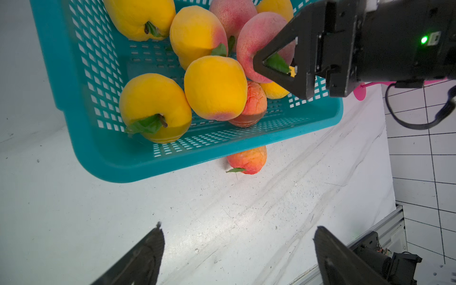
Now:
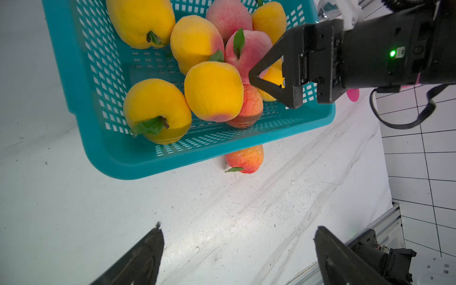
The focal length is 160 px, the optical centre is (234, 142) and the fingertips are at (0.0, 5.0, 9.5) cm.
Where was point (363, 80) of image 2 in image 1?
[383, 72]
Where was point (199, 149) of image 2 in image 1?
[199, 150]
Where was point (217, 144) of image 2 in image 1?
[218, 145]
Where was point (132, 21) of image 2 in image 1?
[128, 10]
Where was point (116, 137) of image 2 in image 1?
[109, 136]
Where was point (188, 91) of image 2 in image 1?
[188, 87]
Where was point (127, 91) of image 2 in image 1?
[123, 86]
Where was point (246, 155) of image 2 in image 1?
[248, 155]
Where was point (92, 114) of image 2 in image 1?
[83, 111]
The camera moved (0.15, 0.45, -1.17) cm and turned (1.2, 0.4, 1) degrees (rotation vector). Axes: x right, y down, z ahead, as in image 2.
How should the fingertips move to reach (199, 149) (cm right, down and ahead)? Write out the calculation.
Same point in image 1: (199, 150)
Lens distortion: small
Corrected for the turn = (199, 150) rotated by (-1.2, -0.4, -1) degrees = (198, 154)
Parallax in y = 154 − 149 = 5 px, too small to triangulate
Depth by eye ≈ 17.3 cm
Right of the camera = (x − centre x) × depth ÷ focal length = (199 − 234) × 17.3 ÷ 160 = -3.8 cm
Down from the camera = (y − centre y) × depth ÷ focal length = (149 − 142) × 17.3 ÷ 160 = 0.8 cm
From the fingertips = (right, down, depth) − fingertips = (-3.8, 0.8, 17.3) − (0.0, 5.0, 9.5) = (-3.8, -4.2, 7.8) cm
If I closed now, would that point be between the fingertips? no
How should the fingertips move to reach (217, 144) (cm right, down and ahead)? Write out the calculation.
Same point in image 1: (218, 145)
Lens distortion: small
Corrected for the turn = (218, 145) rotated by (-1.2, -0.4, -1) degrees = (217, 149)
Parallax in y = 149 − 144 = 5 px, too small to triangulate
Depth by eye ≈ 18.3 cm
Right of the camera = (x − centre x) × depth ÷ focal length = (217 − 234) × 18.3 ÷ 160 = -1.9 cm
Down from the camera = (y − centre y) × depth ÷ focal length = (144 − 142) × 18.3 ÷ 160 = 0.2 cm
From the fingertips = (right, down, depth) − fingertips = (-1.9, 0.2, 18.3) − (0.0, 5.0, 9.5) = (-1.9, -4.8, 8.8) cm
If I closed now, would that point be between the fingertips? no
